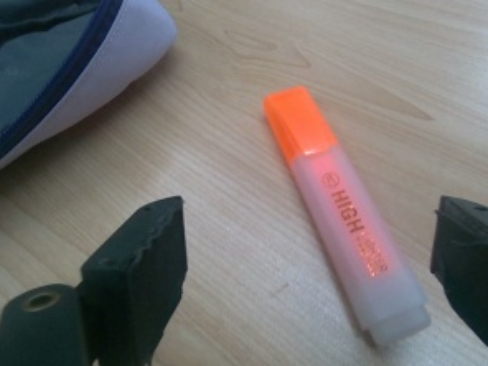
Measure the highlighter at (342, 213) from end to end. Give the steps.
Real size ≈ 12.0 cm
Edge pixels: (281, 91), (404, 337)
Size in the image = sqrt((404 - 281)^2 + (337 - 91)^2) = 275 px
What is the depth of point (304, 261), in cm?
14.6
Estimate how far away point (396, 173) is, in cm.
16.5
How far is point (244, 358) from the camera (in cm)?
13.0
